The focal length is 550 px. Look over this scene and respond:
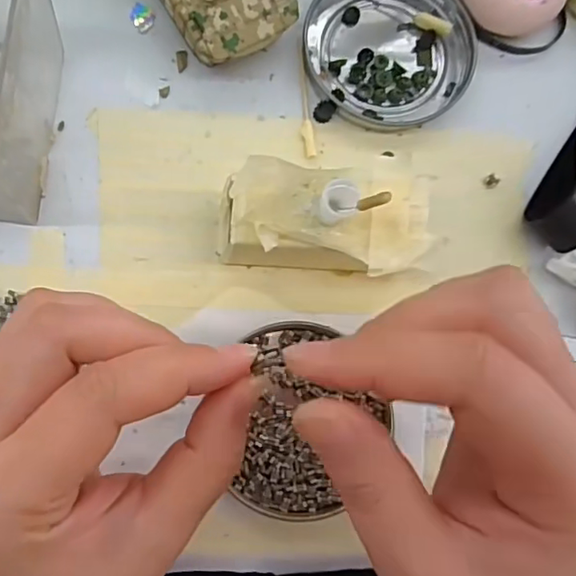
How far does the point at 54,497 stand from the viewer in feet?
0.406

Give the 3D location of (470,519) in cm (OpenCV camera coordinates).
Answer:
(4.6, 6.0, 15.0)

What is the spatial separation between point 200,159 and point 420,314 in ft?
0.478

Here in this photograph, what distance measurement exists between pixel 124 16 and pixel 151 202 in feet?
0.306

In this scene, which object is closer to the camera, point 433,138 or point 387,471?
point 387,471

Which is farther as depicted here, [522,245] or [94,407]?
[522,245]

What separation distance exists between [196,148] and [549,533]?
0.651 ft

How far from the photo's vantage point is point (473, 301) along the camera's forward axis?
0.149 metres

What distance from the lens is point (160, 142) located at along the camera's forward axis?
0.831 ft

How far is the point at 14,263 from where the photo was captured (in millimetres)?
228

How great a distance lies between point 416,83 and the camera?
0.930 ft

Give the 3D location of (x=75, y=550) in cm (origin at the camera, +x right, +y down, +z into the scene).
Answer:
(-5.7, 7.0, 13.5)

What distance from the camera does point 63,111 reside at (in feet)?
0.802

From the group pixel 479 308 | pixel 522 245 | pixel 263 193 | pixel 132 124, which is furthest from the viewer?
pixel 522 245

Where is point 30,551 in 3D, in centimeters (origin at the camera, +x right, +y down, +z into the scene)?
(-6.5, 6.6, 12.6)

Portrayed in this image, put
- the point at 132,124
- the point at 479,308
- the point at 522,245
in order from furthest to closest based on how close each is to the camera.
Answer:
the point at 522,245 > the point at 132,124 > the point at 479,308

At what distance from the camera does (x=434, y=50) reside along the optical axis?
290mm

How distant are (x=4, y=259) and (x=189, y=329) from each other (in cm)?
8.8

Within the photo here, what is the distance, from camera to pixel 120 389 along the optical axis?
12.9 centimetres

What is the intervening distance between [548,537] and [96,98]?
0.775 feet

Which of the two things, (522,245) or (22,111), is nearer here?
(22,111)

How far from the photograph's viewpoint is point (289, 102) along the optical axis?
269 mm

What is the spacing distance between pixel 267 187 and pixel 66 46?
12.2cm
